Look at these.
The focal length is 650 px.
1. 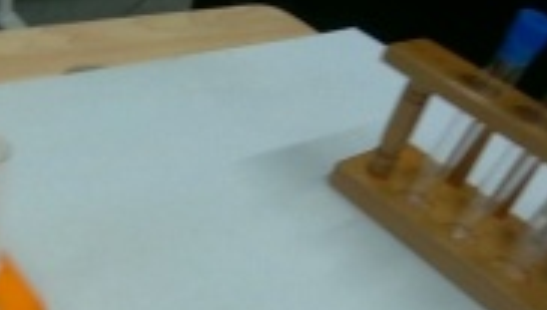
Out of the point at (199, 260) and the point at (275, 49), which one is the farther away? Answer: The point at (275, 49), by depth.
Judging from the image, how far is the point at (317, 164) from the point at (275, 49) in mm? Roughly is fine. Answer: About 150 mm.
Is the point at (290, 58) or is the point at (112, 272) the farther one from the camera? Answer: the point at (290, 58)
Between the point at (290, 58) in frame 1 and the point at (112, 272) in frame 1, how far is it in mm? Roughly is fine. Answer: Just about 274 mm.
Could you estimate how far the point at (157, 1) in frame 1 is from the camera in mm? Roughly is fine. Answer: It's 2139 mm away.
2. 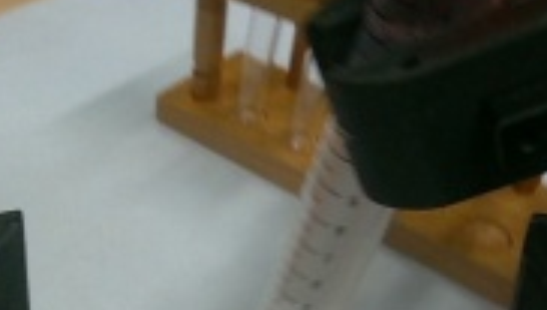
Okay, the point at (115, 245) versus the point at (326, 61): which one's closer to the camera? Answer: Should be the point at (326, 61).
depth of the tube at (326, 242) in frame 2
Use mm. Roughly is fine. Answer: Depth: 117 mm.
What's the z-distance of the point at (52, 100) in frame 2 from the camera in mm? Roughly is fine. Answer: 334 mm, roughly.
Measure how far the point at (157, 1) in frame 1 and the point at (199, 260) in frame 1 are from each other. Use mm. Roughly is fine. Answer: About 1957 mm apart.
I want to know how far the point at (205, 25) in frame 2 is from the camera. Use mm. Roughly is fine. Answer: Looks like 299 mm.
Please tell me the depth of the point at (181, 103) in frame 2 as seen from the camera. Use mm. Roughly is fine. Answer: Looks like 318 mm.
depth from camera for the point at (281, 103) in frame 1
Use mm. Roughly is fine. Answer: Its depth is about 436 mm.
